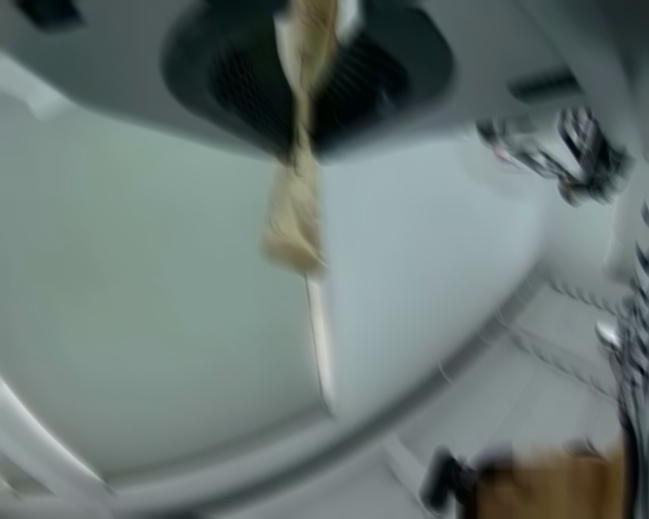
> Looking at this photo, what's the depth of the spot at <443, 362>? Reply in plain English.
The distance between the camera and the spot at <443, 362> comes out to 1575 mm.
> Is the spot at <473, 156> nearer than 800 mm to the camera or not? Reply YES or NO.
NO
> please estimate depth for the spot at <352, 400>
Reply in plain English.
The z-distance from the camera to the spot at <352, 400> is 1070 mm.
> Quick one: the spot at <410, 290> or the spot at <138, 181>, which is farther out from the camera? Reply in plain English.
Of the spot at <138, 181> and the spot at <410, 290>, the more remote from the camera is the spot at <410, 290>.
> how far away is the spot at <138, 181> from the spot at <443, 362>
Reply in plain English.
The actual distance between the spot at <443, 362> and the spot at <138, 181> is close to 2098 mm.
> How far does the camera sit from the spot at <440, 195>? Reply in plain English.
The z-distance from the camera to the spot at <440, 195> is 963 mm.
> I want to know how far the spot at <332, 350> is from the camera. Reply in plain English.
The depth at the spot at <332, 350> is 972 mm.
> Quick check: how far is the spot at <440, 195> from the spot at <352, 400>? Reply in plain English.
The straight-line distance between the spot at <440, 195> and the spot at <352, 400> is 1105 mm.
